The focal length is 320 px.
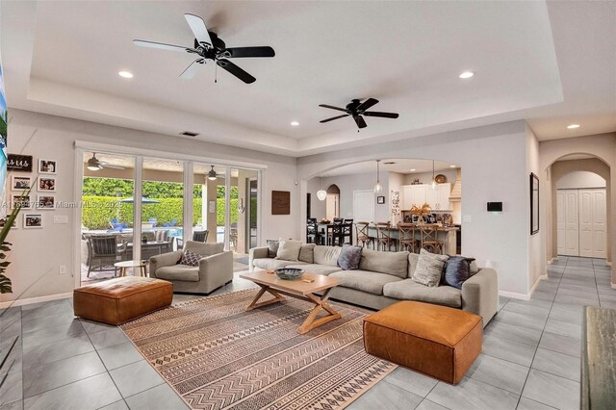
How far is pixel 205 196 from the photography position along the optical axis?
6484mm

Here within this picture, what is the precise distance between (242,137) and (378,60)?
348cm

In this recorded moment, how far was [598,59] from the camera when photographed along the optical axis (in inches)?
114

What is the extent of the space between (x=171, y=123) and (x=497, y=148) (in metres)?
5.27

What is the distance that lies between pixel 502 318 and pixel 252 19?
4.35 m

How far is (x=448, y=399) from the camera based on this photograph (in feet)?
7.38

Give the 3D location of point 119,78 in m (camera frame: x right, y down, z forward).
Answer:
(-2.39, -1.61, 4.02)

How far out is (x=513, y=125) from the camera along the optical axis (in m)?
4.82

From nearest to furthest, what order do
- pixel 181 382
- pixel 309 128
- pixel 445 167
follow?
pixel 181 382
pixel 309 128
pixel 445 167

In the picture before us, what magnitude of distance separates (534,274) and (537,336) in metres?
2.45

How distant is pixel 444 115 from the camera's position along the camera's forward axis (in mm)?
5051

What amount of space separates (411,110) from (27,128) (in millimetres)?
5715

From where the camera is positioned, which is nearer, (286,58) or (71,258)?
(286,58)

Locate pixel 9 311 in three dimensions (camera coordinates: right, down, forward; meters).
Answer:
(-3.84, 1.37, 4.07)

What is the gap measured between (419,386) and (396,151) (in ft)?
15.1

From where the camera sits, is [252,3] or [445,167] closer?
[252,3]

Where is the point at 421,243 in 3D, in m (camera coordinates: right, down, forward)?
(2.47, 0.85, 6.91)

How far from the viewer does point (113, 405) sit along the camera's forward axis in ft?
7.16

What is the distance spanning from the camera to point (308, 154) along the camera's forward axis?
25.0ft

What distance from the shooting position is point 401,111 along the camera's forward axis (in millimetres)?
5270

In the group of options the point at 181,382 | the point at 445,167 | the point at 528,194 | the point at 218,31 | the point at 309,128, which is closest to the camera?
the point at 181,382

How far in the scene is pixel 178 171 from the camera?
6086 mm

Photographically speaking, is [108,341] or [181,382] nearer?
[181,382]
